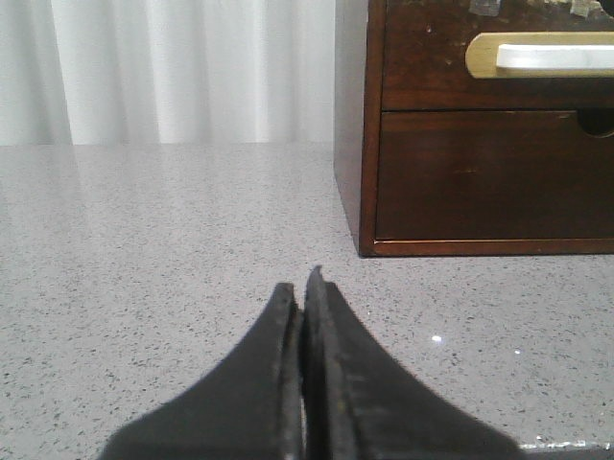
Of point column 35, row 360 and point column 507, row 294, the shallower in depth is point column 35, row 360.
The camera depth at point column 409, row 210 is 36 centimetres.
Ranking point column 392, row 69 and point column 284, row 80 by depth, the farther comes out as point column 284, row 80.
The z-distance from the camera to the drawer at column 541, row 55 is 29 centimetres.
The photo places point column 442, row 172 at a depth of 35 centimetres.
From the lens, point column 519, row 94 is about 33 centimetres away.
